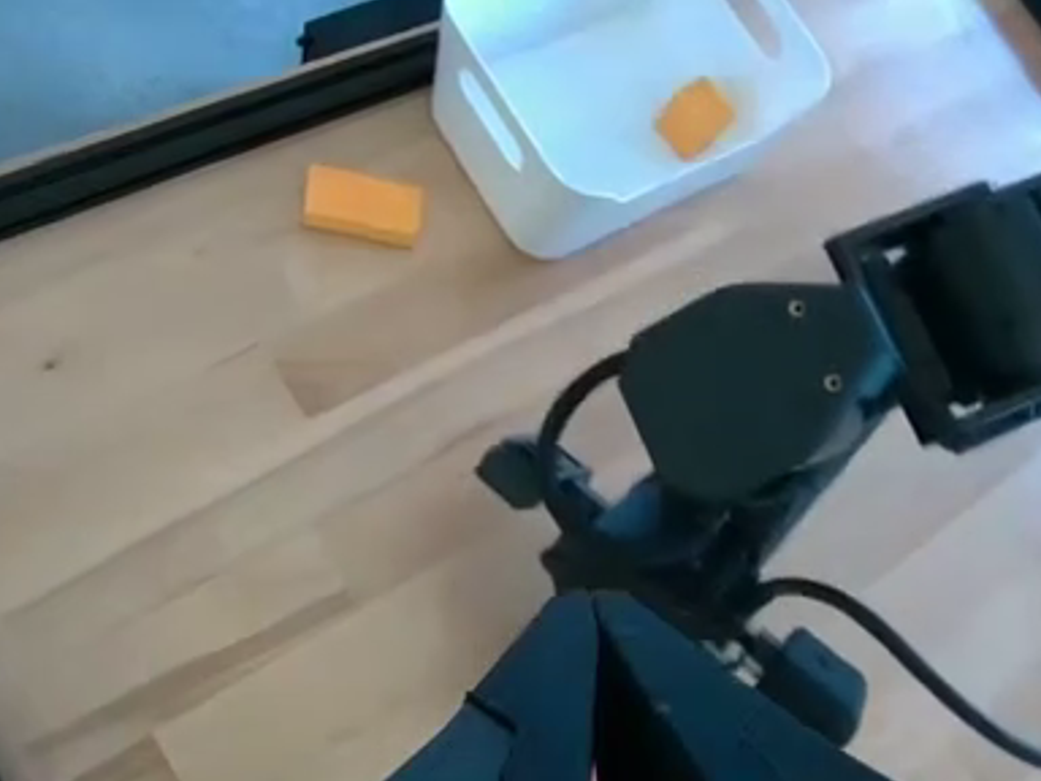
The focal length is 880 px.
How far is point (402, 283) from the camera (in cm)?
47.9
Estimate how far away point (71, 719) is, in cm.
37.9
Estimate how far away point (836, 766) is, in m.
0.066
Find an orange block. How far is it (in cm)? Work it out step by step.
Pixel: (370, 207)
Opposite edges: (305, 193), (421, 219)
Apparent span = √((421 − 305)² + (219 − 193)²) = 119 px
Physical span ≈ 6.3 cm
Depth = focal length × physical span / apparent span = 880 × 6.3 / 119 = 46.6 cm
